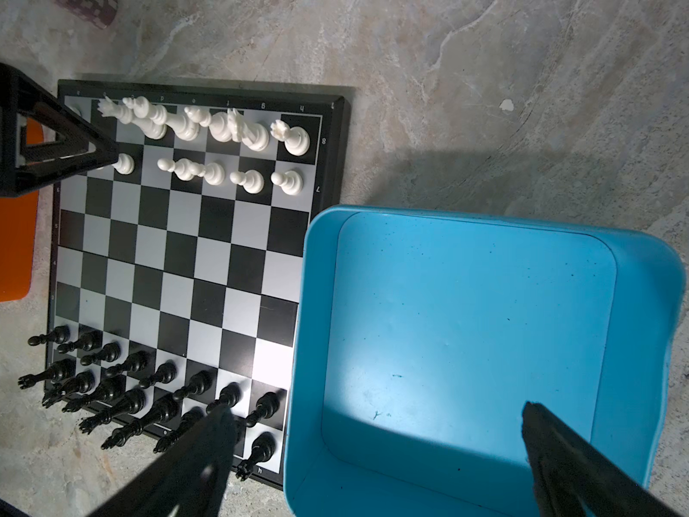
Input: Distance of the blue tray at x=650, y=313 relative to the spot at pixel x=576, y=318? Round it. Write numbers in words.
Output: four centimetres
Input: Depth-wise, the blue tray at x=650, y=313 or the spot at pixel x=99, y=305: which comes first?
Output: the blue tray at x=650, y=313
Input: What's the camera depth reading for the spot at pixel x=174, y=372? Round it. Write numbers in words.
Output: twenty-six centimetres
